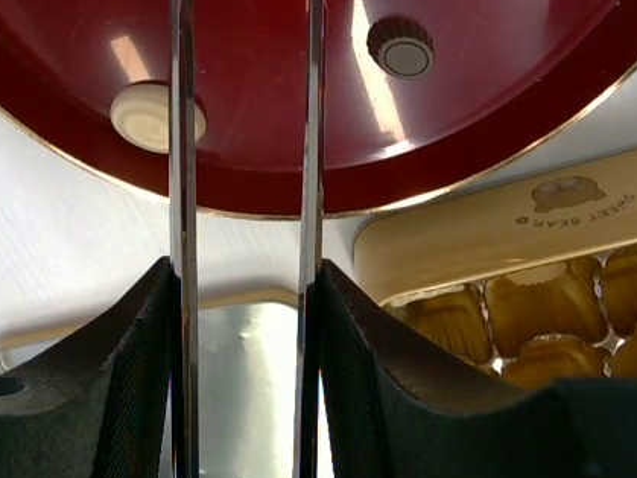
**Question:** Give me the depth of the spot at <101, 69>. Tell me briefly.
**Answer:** The camera is 23.0 centimetres from the spot at <101, 69>.

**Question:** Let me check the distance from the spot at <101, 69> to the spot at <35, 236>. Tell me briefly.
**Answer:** ~9.6 centimetres

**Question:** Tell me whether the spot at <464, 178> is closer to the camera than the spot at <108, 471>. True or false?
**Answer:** False.

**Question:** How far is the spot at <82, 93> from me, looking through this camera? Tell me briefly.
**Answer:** 23.4 centimetres.

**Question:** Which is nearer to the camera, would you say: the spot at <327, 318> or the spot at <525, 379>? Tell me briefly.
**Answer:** It looks like the spot at <327, 318> is nearer.

